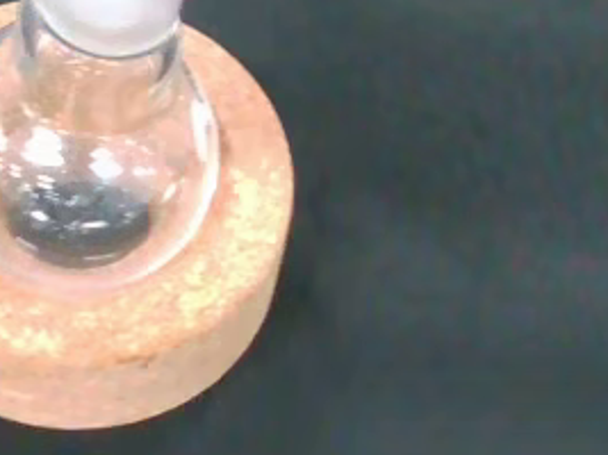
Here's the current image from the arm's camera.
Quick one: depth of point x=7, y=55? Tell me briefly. In this image, the depth of point x=7, y=55 is roughly 21.9 cm.
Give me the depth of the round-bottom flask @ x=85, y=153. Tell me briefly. The distance from the camera to the round-bottom flask @ x=85, y=153 is 22.4 cm.
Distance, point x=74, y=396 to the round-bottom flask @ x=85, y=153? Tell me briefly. The real-world distance between point x=74, y=396 and the round-bottom flask @ x=85, y=153 is approximately 4.2 cm.
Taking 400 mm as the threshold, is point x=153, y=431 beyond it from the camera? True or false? False.
